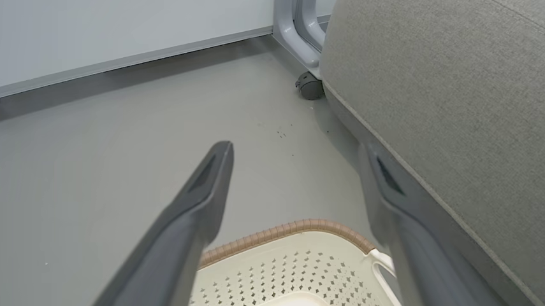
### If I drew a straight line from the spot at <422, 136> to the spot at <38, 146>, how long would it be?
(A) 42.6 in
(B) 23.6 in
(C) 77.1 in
B

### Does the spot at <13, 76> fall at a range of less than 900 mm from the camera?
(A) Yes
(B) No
A

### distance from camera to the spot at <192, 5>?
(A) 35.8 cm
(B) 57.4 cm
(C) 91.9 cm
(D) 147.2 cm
B

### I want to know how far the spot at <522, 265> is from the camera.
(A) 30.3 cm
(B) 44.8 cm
A

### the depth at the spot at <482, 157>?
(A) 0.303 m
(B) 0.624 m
A

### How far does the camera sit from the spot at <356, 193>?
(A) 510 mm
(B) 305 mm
A

